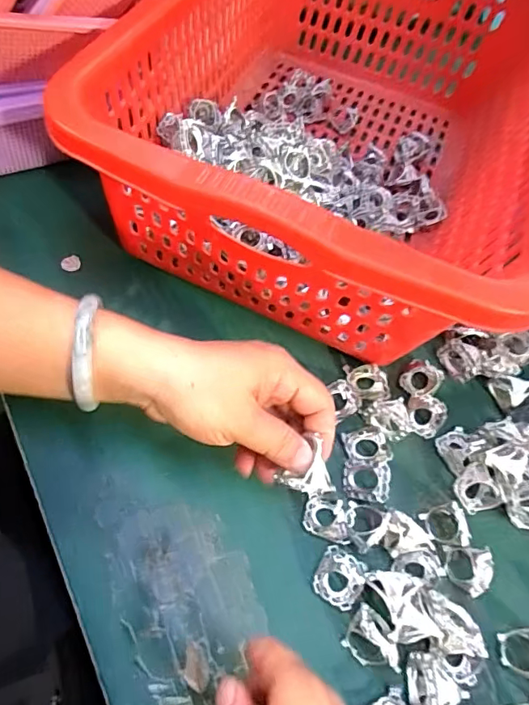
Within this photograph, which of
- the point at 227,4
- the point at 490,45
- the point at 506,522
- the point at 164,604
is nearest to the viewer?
the point at 164,604

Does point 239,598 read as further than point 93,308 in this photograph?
Yes

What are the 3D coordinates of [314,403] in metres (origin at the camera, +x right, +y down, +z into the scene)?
(0.025, 0.027, 0.287)

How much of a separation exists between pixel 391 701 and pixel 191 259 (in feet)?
0.964

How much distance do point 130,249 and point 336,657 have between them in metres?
0.302

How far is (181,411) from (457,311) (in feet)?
0.483

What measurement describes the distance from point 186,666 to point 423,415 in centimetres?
22.7

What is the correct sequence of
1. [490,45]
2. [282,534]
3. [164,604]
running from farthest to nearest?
[490,45] > [282,534] > [164,604]

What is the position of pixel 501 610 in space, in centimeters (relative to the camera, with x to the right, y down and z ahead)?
(13.5, 15.2, 32.8)

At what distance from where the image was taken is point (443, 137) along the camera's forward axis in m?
0.563

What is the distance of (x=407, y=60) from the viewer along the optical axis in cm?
56.8

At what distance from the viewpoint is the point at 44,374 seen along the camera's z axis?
0.263 m

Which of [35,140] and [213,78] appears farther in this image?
[213,78]

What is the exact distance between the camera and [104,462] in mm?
316

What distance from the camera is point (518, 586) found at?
0.342 m

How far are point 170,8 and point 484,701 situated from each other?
0.485 metres

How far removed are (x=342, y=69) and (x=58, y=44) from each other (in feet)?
1.252

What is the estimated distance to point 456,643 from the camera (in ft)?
0.948

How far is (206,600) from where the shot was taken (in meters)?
0.292

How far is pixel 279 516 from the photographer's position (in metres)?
0.323

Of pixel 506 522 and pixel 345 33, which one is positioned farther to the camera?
pixel 345 33

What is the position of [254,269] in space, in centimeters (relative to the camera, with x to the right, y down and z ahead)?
(-1.0, -5.7, 32.5)

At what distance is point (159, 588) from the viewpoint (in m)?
0.287
